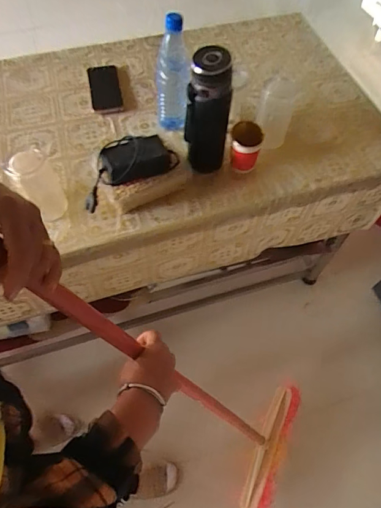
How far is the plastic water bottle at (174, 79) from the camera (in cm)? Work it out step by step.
Edge pixels: (172, 12), (172, 131)
Actual size ≈ 25.3 cm
Size in the image = 131 − 12 = 119 px
Focal length ≈ 370 px
Distance from the camera = focal length × actual size / size in the image = 370 × 25.3 / 119 = 78.7 cm
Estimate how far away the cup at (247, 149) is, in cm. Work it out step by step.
Edge pixels: (247, 120), (246, 172)
Actual size ≈ 10.8 cm
Size in the image = √((247 − 246)² + (172 − 120)²) = 52 px
Distance from the camera = focal length × actual size / size in the image = 370 × 10.8 / 52 = 76.8 cm
